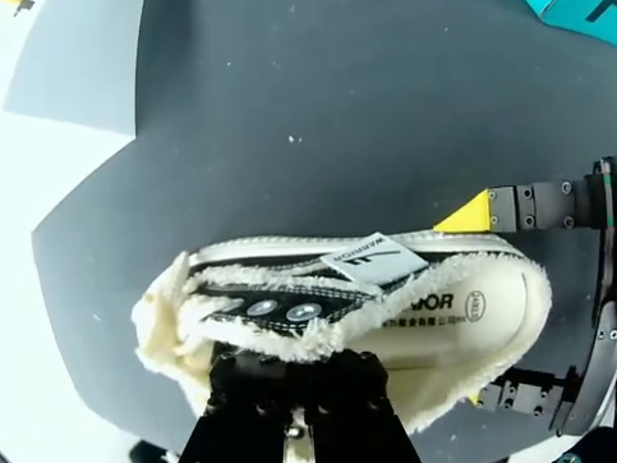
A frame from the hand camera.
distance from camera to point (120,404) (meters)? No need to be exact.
0.25 meters.
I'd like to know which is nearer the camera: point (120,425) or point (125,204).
Point (125,204).
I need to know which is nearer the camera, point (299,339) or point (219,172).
Point (299,339).
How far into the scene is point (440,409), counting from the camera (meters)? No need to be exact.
0.10 meters.
